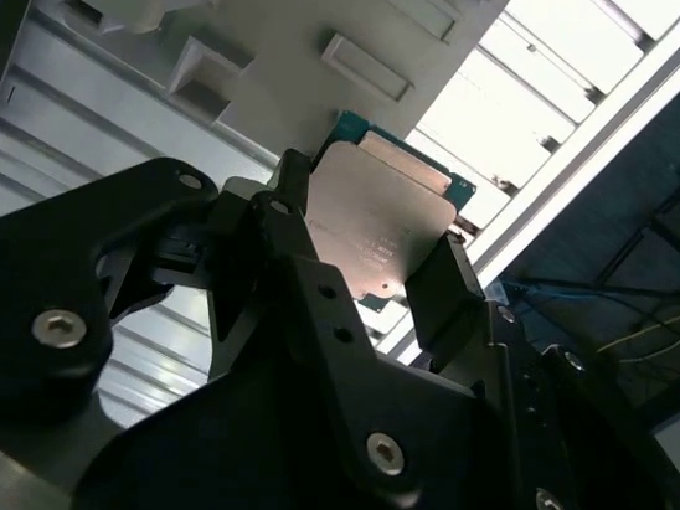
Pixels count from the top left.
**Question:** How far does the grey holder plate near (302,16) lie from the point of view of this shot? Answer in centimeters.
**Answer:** Around 28.4 cm.

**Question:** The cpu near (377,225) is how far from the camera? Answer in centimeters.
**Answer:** Around 14.1 cm.

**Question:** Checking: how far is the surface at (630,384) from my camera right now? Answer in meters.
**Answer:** Around 1.537 m.

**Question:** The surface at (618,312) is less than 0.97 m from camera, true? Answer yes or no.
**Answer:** No.

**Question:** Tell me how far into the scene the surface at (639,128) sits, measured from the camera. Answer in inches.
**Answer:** Around 12.6 in.

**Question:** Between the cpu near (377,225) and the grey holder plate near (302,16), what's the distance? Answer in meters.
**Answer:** Around 0.198 m.

